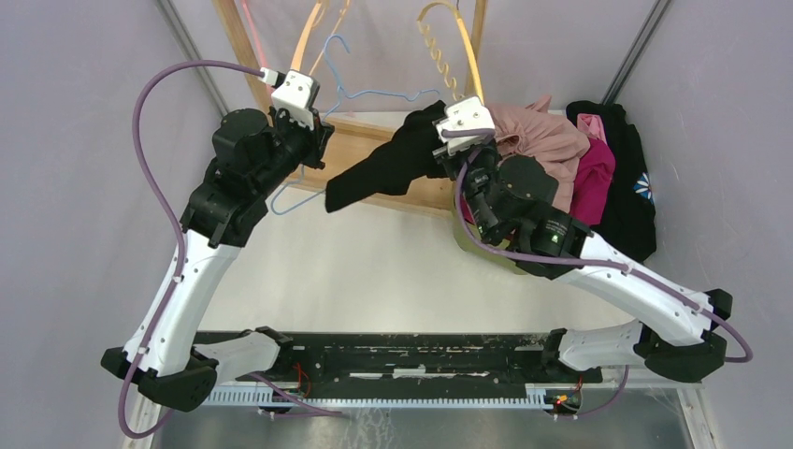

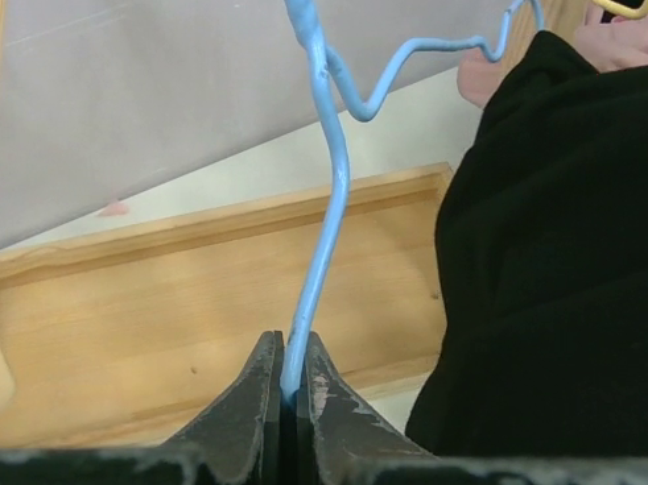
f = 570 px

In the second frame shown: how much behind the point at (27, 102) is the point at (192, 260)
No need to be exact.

My estimate is 9 centimeters.

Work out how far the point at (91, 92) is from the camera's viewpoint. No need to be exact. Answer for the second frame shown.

Its depth is about 59 centimeters.

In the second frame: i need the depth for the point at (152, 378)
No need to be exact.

Depth: 57 centimeters.

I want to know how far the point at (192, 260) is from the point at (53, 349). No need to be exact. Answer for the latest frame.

Best guess: 18 centimeters.

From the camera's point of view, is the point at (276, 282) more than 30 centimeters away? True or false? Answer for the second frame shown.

True.

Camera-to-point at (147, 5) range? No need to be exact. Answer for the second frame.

The camera is 55 centimeters from the point at (147, 5).

